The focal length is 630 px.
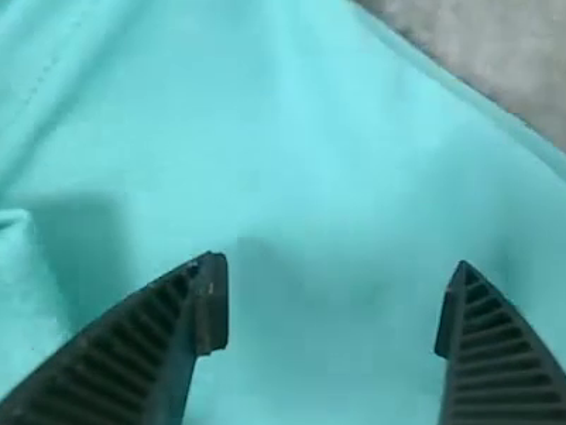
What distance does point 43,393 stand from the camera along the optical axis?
8.9 cm

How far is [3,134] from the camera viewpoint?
0.13 meters

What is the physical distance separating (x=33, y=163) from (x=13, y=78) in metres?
0.02

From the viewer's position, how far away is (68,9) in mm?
129

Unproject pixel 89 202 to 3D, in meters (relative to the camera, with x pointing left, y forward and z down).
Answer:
(0.044, 0.145, -0.002)

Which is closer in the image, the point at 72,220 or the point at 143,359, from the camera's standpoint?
the point at 143,359

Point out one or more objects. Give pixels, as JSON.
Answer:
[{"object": "folded teal shirt", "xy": [233, 85]}]

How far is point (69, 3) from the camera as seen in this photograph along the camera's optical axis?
130 mm

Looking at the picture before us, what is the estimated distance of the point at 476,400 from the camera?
93 mm

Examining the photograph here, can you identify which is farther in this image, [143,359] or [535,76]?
[535,76]

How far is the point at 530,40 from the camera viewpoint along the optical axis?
0.535ft

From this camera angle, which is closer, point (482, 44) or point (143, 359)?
point (143, 359)

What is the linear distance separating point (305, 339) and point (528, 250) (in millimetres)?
60

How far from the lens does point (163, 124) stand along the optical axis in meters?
0.14

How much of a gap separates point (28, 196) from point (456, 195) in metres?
0.10

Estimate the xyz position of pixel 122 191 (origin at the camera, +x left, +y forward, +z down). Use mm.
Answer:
(37, 146, -5)

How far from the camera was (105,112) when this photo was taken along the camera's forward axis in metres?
0.14

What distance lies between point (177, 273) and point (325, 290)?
1.99 inches
